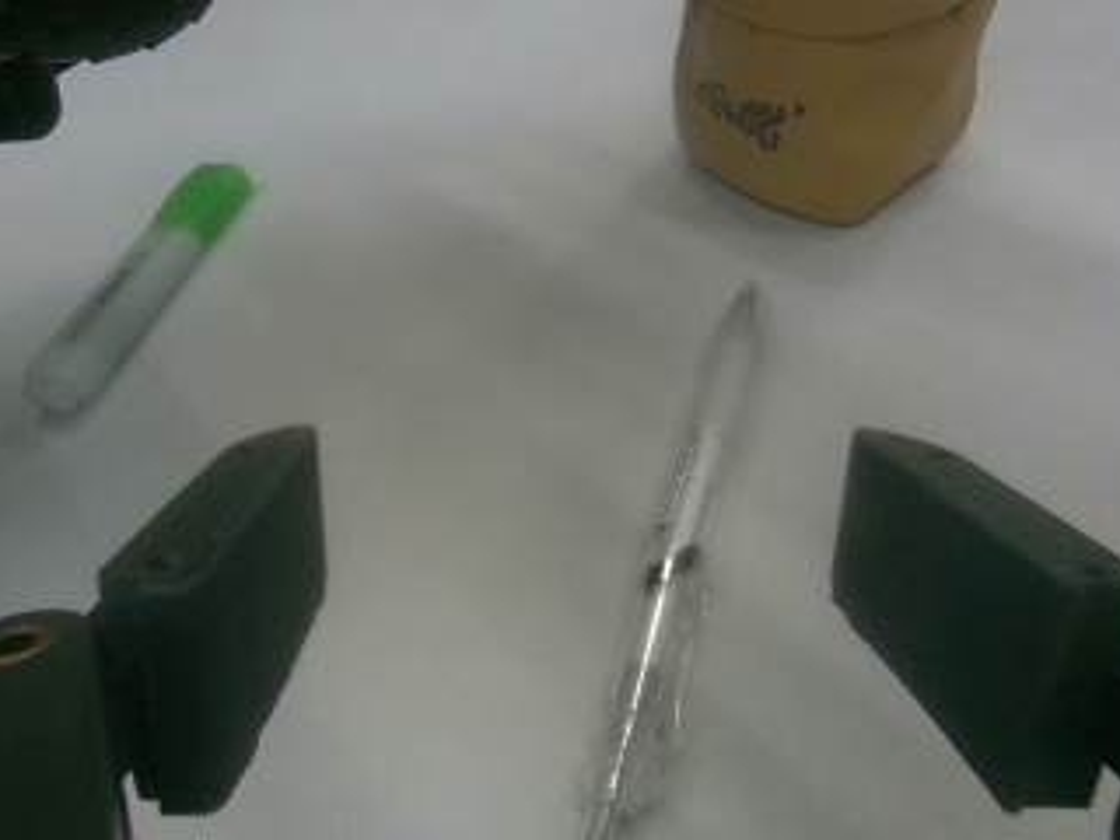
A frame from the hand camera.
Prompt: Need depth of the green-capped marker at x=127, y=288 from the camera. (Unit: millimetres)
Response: 267 mm

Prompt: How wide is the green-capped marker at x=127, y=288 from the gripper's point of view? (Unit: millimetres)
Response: 24 mm

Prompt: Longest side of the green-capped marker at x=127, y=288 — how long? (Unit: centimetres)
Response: 12.2 cm

